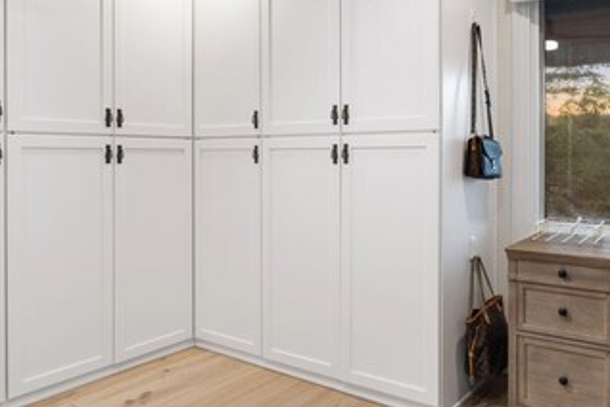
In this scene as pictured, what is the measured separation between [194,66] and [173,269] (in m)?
1.21

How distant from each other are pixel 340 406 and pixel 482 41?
1908 mm

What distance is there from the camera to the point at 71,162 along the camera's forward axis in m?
2.87

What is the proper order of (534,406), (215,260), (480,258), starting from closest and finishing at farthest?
(534,406), (480,258), (215,260)

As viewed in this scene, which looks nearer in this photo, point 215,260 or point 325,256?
point 325,256

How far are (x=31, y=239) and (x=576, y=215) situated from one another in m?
2.67

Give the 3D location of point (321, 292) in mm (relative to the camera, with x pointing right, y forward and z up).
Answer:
(90, 2879, -444)

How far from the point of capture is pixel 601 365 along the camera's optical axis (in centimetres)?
218

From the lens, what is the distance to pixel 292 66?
9.56ft

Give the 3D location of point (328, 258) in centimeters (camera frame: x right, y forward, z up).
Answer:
(13, 283, -27)

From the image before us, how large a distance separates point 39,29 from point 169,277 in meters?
1.48

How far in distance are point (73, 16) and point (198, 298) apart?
1708mm

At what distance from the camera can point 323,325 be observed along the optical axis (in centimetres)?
289

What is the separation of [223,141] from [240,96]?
0.92 feet

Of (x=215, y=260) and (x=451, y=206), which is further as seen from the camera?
(x=215, y=260)

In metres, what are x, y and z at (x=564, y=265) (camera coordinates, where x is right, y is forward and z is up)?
(1.06, 2.24, -0.25)

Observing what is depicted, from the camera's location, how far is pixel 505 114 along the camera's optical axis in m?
2.92

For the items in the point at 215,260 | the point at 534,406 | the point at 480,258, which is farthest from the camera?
the point at 215,260

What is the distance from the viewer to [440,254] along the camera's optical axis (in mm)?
2448

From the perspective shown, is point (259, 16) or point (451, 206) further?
point (259, 16)

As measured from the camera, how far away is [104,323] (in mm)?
3052

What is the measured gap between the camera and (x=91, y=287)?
2.98 m

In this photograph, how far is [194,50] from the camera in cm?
339
